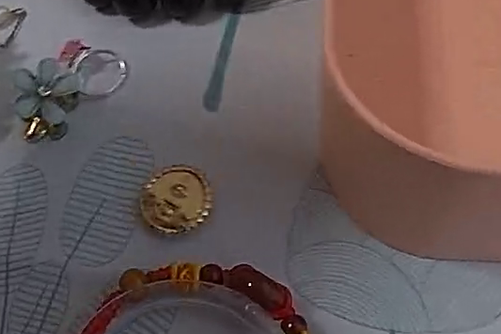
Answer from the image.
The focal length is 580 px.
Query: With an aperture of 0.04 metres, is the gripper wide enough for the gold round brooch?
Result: Yes.
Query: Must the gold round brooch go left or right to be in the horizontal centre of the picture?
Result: right
